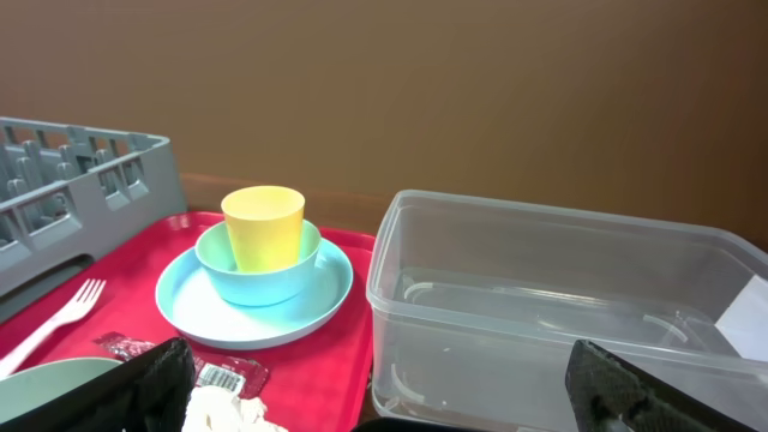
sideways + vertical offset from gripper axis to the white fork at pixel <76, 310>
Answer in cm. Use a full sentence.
To center the white fork at pixel <76, 310> on the tool axis, the gripper moves 27.2 cm to the left and 14.8 cm down.

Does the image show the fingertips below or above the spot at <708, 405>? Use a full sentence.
In the image, the fingertips are above the spot at <708, 405>.

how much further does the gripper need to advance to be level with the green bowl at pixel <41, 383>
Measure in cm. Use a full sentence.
Projected onto the approach axis, the distance from the fingertips to the green bowl at pixel <41, 383> comes to 10.0 cm.

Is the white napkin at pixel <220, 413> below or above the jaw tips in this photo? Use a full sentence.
The white napkin at pixel <220, 413> appears below the jaw tips in the photo.

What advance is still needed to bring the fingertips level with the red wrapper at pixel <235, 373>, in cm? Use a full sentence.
Looking down the gripper's axis, the fingertips are behind the red wrapper at pixel <235, 373> by 14.3 cm.

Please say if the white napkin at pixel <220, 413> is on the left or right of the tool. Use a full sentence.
From the hand's current position, the white napkin at pixel <220, 413> is to the left.

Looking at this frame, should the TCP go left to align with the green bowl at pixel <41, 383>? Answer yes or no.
Yes.

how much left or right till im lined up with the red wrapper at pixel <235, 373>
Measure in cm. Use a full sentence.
With respect to the gripper tips, the lateral displacement of the red wrapper at pixel <235, 373> is 11.0 cm to the left.

